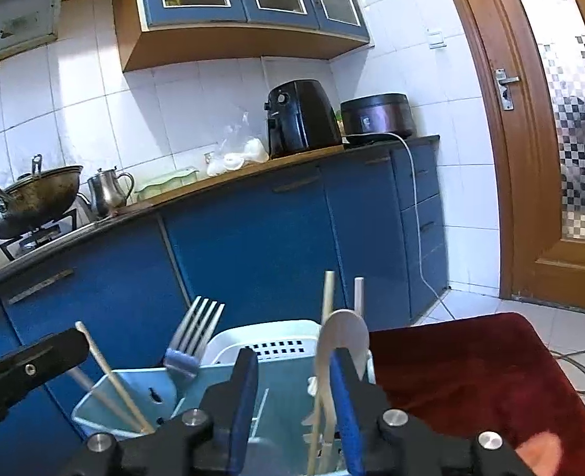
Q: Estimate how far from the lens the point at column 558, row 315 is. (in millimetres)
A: 1021 millimetres
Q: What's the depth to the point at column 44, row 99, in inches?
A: 31.0 inches
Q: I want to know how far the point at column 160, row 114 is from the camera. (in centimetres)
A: 107.6 centimetres
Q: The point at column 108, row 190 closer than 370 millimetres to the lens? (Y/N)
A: N
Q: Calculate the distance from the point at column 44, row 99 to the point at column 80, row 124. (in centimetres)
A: 18.4 centimetres
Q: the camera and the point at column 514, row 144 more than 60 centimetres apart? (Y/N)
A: Y
